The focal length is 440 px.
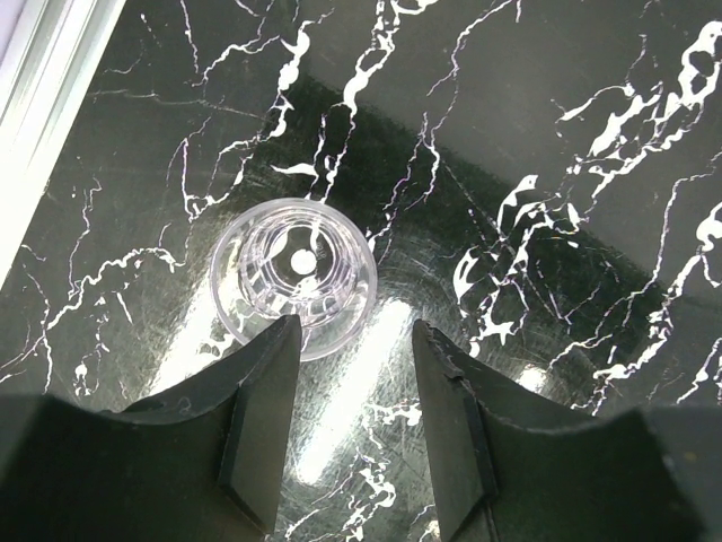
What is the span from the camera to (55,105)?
216mm

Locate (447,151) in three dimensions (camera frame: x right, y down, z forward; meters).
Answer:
(0.045, -0.066, 0.235)

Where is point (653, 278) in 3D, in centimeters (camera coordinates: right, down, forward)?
(17.2, 0.2, 25.8)

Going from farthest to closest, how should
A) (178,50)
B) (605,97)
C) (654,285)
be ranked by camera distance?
(654,285) → (605,97) → (178,50)

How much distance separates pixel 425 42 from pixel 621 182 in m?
0.133

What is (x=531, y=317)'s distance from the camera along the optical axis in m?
0.256

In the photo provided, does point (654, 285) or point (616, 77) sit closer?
point (616, 77)

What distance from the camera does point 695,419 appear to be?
3.3cm

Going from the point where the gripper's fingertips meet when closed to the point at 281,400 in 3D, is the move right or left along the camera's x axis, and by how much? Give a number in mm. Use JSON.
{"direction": "left", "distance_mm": 19}

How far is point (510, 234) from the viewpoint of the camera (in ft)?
0.806

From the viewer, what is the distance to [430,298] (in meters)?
0.249

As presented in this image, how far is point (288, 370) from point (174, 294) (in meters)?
0.137

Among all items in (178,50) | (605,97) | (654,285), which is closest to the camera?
(178,50)

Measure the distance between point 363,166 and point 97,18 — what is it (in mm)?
147

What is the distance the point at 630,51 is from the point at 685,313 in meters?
0.155

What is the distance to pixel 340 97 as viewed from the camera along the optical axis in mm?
225

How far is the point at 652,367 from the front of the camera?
26.8cm

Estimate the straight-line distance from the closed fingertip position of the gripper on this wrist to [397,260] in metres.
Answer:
0.100

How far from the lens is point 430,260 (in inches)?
9.64

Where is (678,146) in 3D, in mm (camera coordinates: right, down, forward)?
(178, -72, 244)

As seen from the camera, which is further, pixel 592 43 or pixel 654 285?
pixel 654 285

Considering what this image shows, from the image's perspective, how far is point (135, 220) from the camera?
9.00 inches

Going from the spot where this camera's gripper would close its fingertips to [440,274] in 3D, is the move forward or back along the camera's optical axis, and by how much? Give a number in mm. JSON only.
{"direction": "forward", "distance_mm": 98}

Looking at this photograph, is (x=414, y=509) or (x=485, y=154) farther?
(x=414, y=509)

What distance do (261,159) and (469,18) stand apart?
0.129 m

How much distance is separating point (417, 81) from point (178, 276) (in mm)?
163

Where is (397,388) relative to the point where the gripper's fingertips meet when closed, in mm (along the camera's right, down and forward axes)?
(22, 47, 108)
